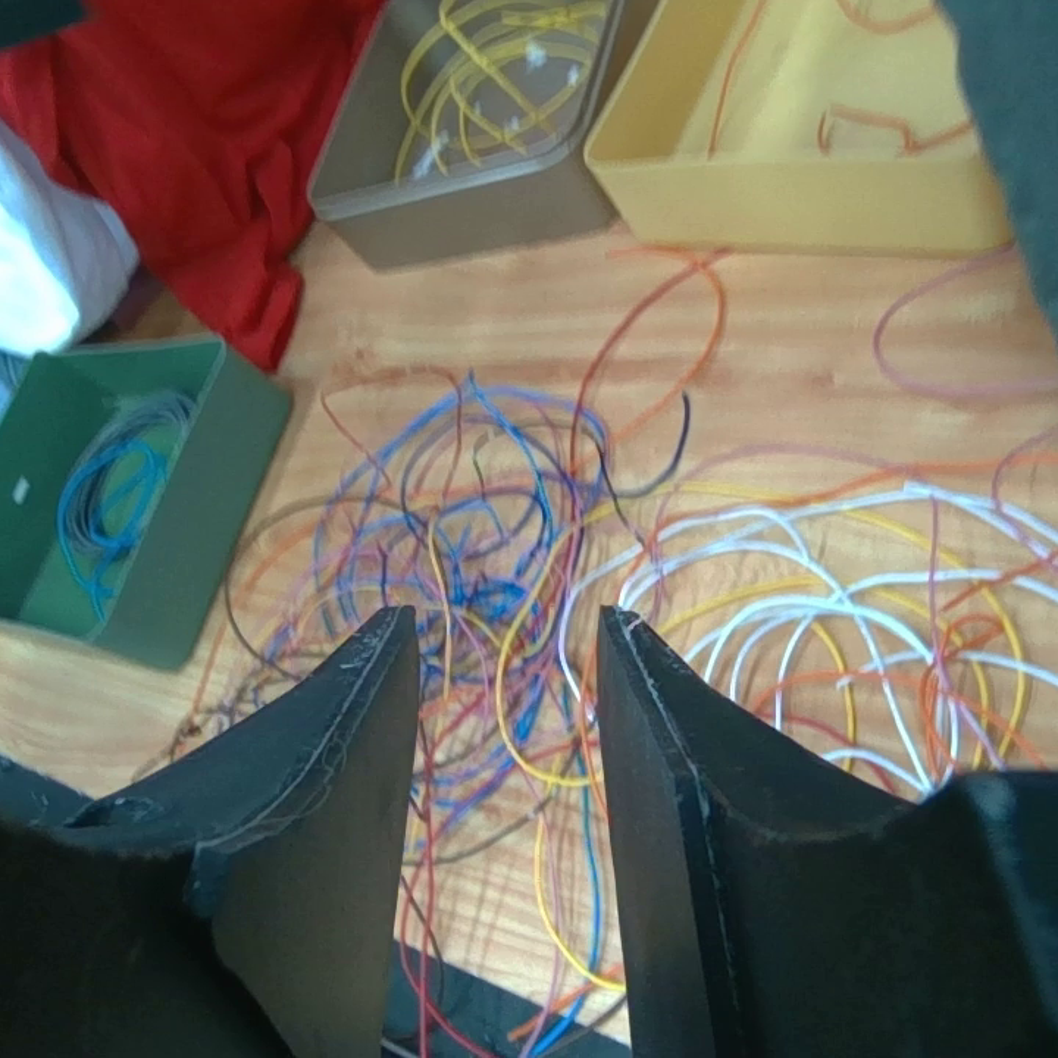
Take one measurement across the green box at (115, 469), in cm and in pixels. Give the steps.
Actual size ≈ 20.2 cm
Edges: (47, 632), (169, 342)
Size in pixels = √((169 - 47)² + (632 - 342)²) = 315 px
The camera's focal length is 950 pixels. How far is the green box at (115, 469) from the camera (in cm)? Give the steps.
Depth = focal length × actual size / size in pixels = 950 × 20.2 / 315 = 60.9 cm
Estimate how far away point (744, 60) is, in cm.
49.2
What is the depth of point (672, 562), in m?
0.387
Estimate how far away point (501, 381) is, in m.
0.486
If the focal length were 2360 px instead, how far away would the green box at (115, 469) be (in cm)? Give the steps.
Depth = focal length × actual size / size in pixels = 2360 × 20.2 / 315 = 151.3 cm
